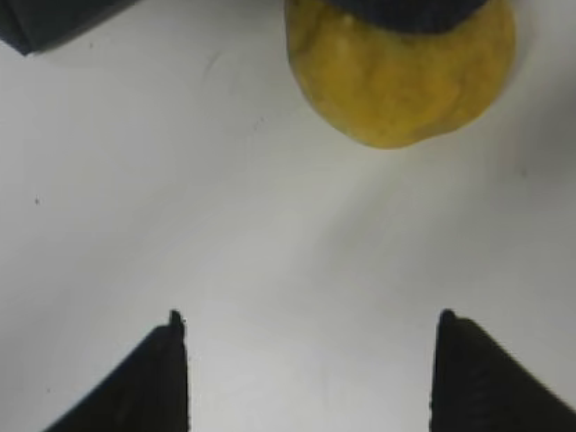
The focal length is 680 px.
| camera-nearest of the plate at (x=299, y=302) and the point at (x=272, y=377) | Not visible |
| real distance the point at (x=417, y=63) to the pear at (x=403, y=71) (millimetres) | 4 |
